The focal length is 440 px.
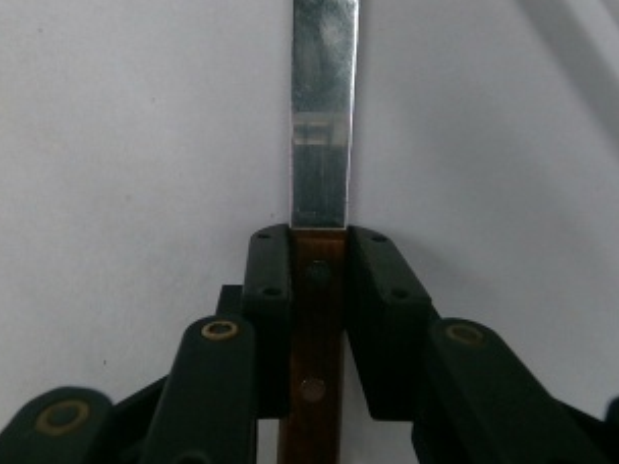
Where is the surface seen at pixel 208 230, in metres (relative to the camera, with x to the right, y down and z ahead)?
(-0.024, 0.000, 0.104)

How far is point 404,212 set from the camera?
10.8 cm

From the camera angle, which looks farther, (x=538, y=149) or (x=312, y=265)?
(x=538, y=149)

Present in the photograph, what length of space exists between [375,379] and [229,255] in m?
0.048

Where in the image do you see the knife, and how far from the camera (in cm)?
(322, 137), 8.6 cm

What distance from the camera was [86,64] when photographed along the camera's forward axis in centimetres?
9.5

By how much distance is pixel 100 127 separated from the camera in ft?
0.320

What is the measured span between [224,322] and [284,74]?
54 millimetres

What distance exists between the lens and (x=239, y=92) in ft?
0.325

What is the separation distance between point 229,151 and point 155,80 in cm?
2.3

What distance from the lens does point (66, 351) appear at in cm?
10.5

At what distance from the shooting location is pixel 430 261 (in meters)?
0.111

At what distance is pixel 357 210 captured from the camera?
93 millimetres

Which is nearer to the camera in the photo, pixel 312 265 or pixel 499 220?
pixel 312 265

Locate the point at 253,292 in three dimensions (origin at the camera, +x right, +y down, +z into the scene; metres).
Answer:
(-0.009, 0.009, 0.069)

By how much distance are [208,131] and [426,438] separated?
7.5cm

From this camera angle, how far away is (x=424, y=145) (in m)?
0.106

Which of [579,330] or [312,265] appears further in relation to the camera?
[579,330]
